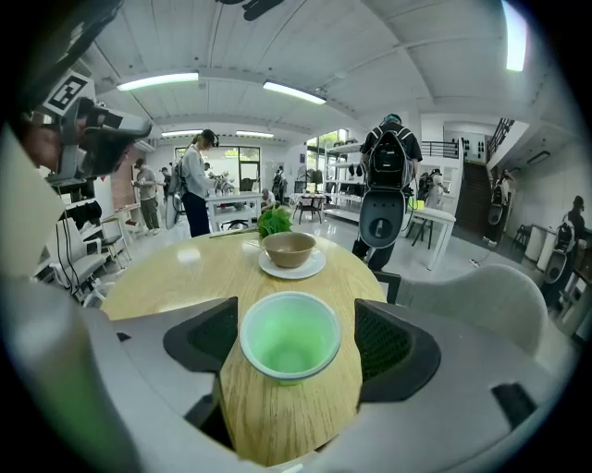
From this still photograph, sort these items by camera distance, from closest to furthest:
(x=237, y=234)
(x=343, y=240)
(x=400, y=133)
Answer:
(x=237, y=234) < (x=400, y=133) < (x=343, y=240)

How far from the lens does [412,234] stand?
2.504 m

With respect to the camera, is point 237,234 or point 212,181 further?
point 212,181

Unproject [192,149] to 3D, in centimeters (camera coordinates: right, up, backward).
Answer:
(-107.5, 88.1, -113.1)

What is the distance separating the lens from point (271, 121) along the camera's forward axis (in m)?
3.513

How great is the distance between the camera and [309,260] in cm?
31.8

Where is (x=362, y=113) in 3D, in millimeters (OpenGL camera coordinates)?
(1660, 3014, -2649)

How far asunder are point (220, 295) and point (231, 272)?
0.069m

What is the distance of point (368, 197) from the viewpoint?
0.967 metres

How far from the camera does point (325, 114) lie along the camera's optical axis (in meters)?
2.993

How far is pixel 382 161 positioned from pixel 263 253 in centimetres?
108.1

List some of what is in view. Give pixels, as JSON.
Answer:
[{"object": "green cup", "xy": [289, 334]}]

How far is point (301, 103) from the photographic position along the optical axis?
8.427 ft

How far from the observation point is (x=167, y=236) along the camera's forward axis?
2283 millimetres

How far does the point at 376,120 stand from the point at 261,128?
10.869 feet

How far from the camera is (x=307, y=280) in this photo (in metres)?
0.258

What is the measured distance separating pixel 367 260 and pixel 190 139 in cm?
642.7

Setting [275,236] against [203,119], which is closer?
[275,236]
